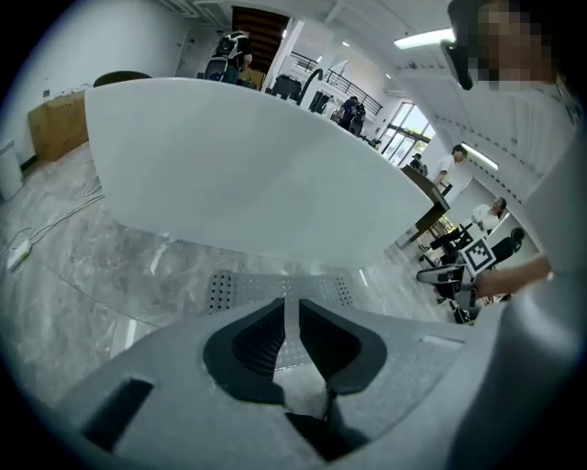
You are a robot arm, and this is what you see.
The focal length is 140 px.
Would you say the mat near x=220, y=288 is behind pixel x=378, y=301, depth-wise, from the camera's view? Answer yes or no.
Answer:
no
